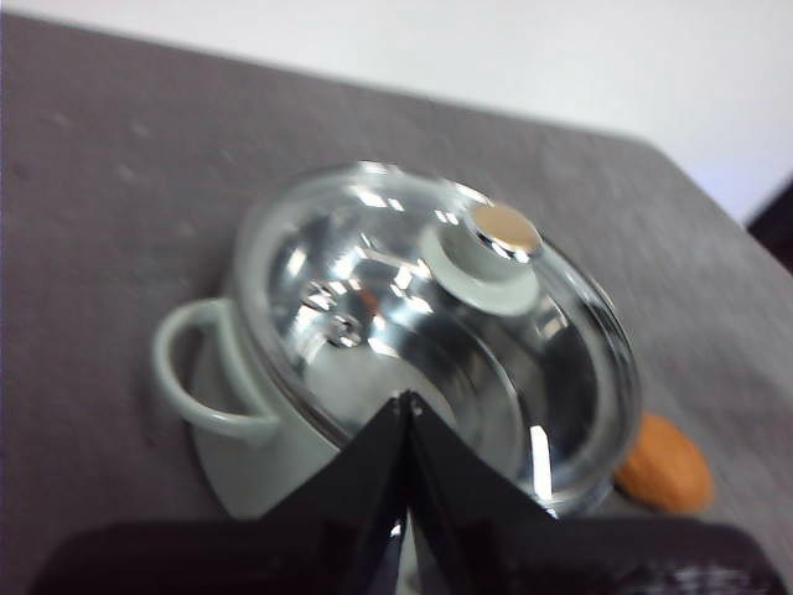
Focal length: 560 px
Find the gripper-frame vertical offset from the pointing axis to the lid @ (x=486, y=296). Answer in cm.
2.4 cm down.
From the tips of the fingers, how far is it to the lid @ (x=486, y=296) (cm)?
About 15.2 cm.
